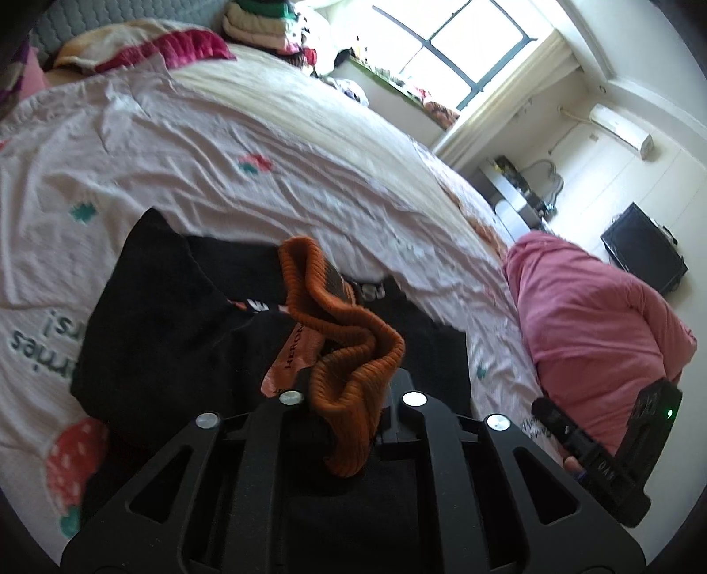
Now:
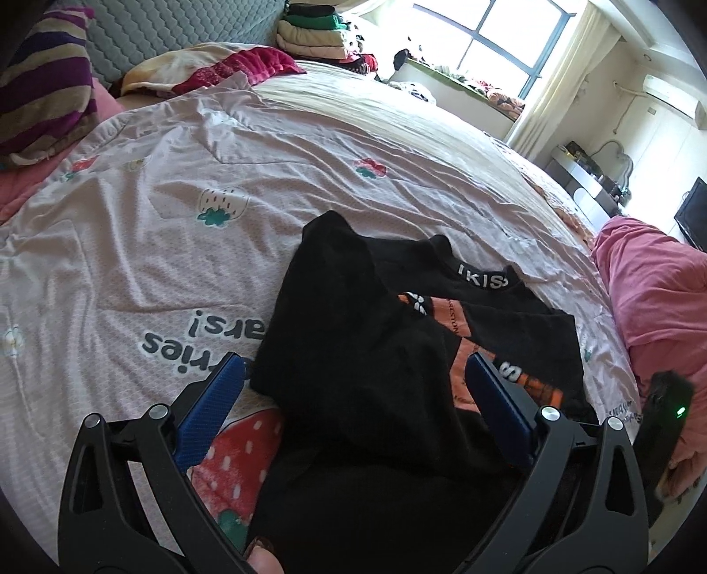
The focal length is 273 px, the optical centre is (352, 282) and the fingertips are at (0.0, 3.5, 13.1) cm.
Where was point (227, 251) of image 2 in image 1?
[86, 249]
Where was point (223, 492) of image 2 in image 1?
[67, 488]
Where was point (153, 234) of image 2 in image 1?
[31, 229]
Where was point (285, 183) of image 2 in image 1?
[157, 177]
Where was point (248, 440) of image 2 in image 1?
[81, 442]
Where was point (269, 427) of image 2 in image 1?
[97, 432]
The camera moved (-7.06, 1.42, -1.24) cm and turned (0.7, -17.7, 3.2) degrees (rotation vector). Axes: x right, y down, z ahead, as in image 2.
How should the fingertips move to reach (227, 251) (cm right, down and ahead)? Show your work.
Same point in image 1: (86, 249)
Lens distortion: too large to triangulate
Estimated depth ~ 24.1 cm
Right of the camera ~ -12.0 cm
Down from the camera ~ -2.9 cm
From the fingertips = (right, down, depth) - fingertips = (-12.0, -2.9, 24.1) - (0.0, 3.5, 13.1) = (-12.0, -6.4, 11.0) cm
If I closed now, would that point be between the fingertips? no
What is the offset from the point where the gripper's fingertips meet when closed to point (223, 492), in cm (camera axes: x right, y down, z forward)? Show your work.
Same point in image 1: (67, 488)
Lens distortion: too large to triangulate
Estimated depth ~ 11.2 cm
Right of the camera ~ -7.7 cm
Down from the camera ~ 12.6 cm
From the fingertips = (right, down, depth) - fingertips = (-7.7, 12.6, 11.2) - (0.0, 3.5, 13.1) = (-7.7, 9.1, -1.9) cm
If I closed now, would that point be between the fingertips? no
